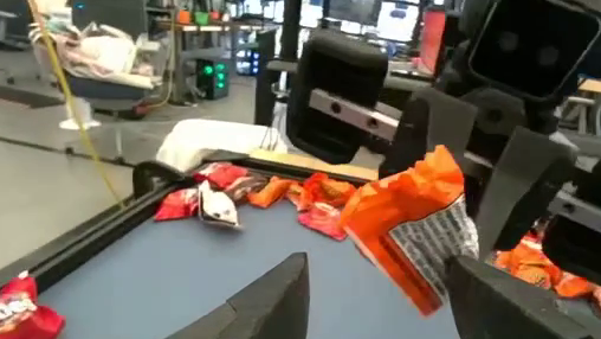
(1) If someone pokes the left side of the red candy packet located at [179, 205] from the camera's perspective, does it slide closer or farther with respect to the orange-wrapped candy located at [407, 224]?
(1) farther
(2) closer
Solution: (2) closer
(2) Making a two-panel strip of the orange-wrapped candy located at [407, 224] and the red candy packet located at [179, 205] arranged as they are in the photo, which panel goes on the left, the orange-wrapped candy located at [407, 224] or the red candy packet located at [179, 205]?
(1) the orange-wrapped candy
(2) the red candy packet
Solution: (2) the red candy packet
